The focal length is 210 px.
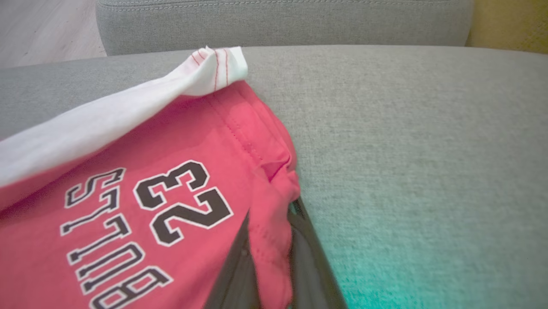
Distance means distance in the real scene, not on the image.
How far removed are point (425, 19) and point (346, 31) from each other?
0.105 meters

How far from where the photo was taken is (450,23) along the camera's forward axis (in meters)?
0.274

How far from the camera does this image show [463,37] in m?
0.288

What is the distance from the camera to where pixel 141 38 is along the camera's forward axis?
12.07 inches

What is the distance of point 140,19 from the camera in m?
0.288

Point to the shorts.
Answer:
[129, 193]

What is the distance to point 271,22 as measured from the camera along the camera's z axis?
0.928 feet

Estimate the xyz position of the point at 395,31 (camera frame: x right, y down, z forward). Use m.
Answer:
(0.166, -0.192, 0.282)

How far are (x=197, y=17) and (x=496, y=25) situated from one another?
42.2 centimetres

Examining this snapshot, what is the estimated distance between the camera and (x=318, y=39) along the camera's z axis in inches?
11.58

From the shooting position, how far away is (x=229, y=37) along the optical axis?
11.69 inches

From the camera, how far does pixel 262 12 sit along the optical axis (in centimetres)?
27.6

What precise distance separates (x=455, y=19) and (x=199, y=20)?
348 mm

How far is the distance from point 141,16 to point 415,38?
0.383 meters

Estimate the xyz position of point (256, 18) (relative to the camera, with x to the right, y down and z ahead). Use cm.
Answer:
(-2.5, -20.7, 28.1)
